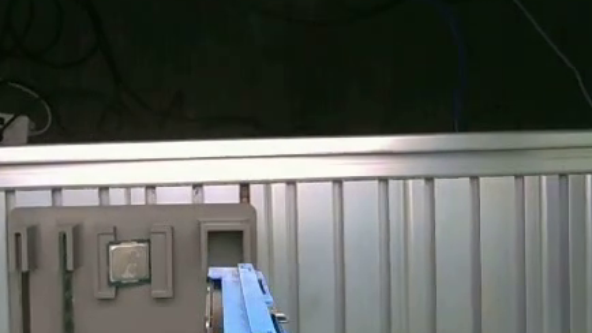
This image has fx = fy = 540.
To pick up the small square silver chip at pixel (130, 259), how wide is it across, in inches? My estimate is 1.3 inches.
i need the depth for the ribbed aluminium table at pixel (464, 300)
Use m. Roughly 0.468 meters.
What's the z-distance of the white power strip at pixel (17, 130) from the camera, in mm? The camera is 1276 millimeters from the white power strip at pixel (17, 130).
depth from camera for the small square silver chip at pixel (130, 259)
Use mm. 441 millimeters or so.
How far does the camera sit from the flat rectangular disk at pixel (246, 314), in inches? Around 7.0 inches.
